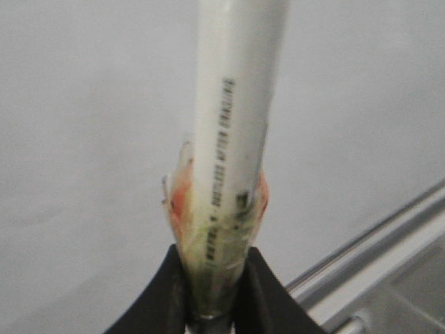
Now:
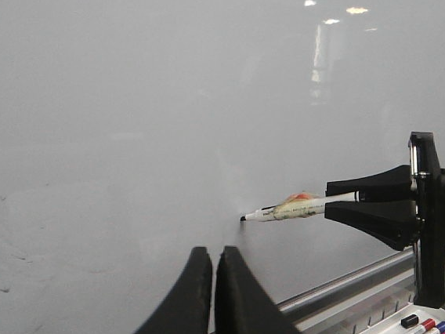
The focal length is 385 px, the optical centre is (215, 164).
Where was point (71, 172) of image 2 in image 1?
out of view
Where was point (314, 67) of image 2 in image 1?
out of view
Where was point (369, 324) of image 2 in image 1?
out of view
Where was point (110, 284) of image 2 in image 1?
[86, 233]
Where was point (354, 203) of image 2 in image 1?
moved
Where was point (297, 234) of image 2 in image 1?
out of view
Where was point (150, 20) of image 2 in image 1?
out of view
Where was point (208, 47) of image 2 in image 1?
out of view
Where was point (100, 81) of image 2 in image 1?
out of view
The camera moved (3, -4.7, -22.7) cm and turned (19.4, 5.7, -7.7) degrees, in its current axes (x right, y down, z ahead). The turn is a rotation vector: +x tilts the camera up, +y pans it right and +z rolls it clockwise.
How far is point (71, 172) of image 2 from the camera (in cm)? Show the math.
In image 1: out of view, so can't triangulate
Depth ≈ 30.2 cm
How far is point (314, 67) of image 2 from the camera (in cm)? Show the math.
In image 1: out of view, so can't triangulate
Depth ≈ 42.5 cm
